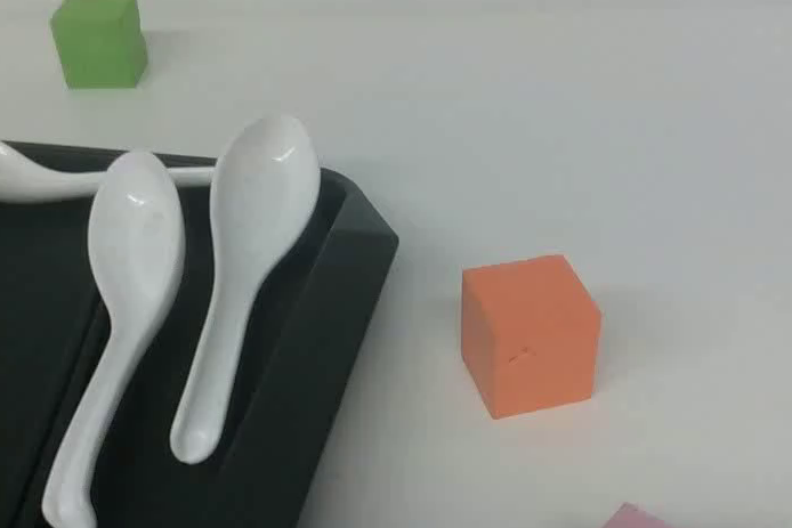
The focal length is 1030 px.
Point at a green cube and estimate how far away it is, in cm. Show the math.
Location: (97, 16)
Edges: (54, 42), (144, 39)
Span in pixels = √((144 - 54)² + (42 - 39)²) = 90 px
Physical span ≈ 4.5 cm
Distance = focal length · physical span / span in pixels = 1030 · 4.5 / 90 = 51.5 cm
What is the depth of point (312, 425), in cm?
28.6
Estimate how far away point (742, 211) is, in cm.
40.1
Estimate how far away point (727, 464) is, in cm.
30.4
